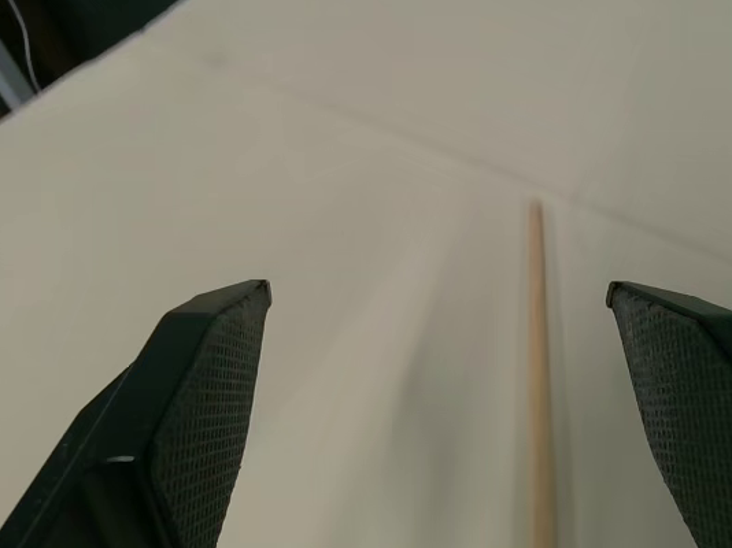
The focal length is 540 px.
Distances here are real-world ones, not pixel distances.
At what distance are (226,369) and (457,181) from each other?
18.1cm

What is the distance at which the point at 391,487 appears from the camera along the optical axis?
0.166 metres

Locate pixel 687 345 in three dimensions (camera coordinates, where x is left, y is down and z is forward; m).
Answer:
(-0.046, 0.010, 0.075)

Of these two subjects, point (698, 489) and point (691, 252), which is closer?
point (698, 489)

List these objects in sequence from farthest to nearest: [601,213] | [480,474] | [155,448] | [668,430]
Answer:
[601,213]
[480,474]
[668,430]
[155,448]

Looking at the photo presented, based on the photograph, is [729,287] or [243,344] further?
[729,287]

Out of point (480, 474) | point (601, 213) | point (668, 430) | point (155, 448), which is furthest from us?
point (601, 213)

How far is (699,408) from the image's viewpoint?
0.238 feet

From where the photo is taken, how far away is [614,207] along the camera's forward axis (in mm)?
226

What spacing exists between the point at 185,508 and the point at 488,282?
15.9 cm

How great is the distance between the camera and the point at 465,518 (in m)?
0.159

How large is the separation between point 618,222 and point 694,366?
0.532 feet

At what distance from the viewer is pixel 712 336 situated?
0.231ft

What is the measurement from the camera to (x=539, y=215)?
22.5 cm

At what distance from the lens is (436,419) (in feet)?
0.583

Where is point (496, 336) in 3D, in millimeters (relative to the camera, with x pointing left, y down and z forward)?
(-47, 22, 193)

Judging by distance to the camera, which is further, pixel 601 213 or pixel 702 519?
pixel 601 213

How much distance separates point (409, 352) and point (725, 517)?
0.423 feet

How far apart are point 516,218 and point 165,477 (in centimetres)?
19.1

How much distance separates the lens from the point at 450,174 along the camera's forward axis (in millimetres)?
244

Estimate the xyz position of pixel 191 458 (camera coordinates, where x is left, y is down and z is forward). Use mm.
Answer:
(21, 22, 67)

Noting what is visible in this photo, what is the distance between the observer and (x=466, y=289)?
20.6 centimetres

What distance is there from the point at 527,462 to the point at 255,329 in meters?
0.111
